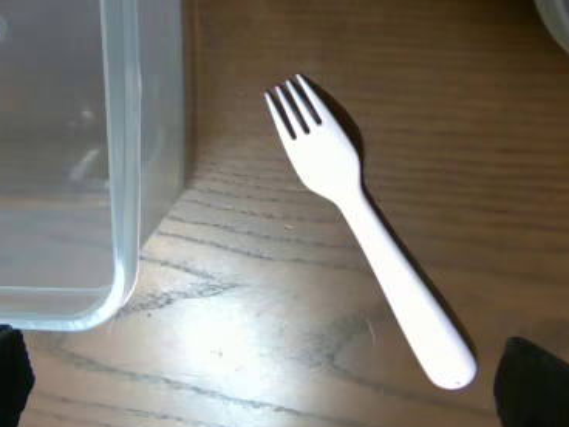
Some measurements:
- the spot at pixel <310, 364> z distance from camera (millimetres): 247
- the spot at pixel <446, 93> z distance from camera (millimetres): 209
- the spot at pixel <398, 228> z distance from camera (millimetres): 226
